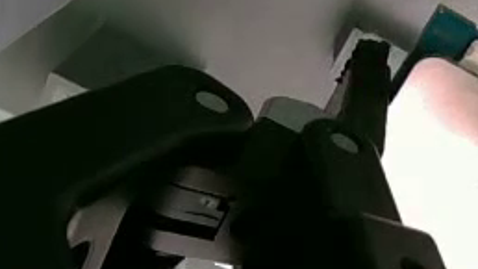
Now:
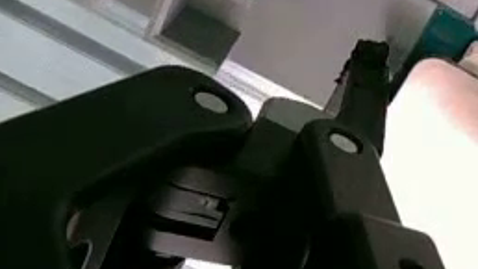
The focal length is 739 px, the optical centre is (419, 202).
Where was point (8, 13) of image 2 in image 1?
out of view
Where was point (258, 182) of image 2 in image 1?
on the gripper
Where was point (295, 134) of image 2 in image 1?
on the gripper
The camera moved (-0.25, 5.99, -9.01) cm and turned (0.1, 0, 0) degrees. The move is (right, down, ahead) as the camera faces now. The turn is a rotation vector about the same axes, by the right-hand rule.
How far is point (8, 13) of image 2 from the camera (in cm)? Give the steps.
Match in image 1: out of view, so can't triangulate
Depth ≈ 34.0 cm
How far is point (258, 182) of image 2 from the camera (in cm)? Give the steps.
Match in image 1: it moves with the camera, so can't triangulate
Depth ≈ 10.4 cm
